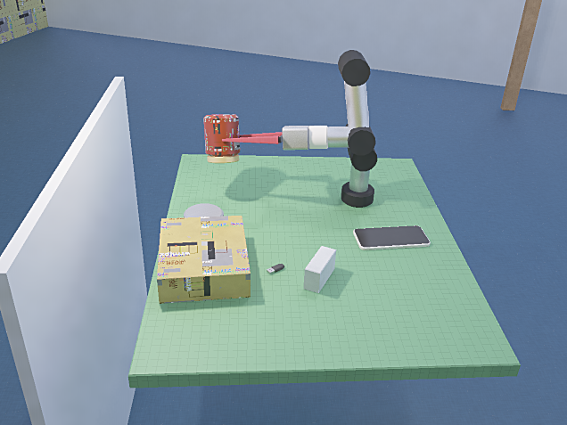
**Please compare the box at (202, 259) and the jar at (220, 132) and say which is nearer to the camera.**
the box

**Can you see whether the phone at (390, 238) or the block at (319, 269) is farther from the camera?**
the phone

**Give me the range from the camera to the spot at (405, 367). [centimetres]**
95.0 cm

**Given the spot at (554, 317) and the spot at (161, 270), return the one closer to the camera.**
the spot at (161, 270)

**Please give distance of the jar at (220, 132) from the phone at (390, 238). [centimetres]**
43.8 cm

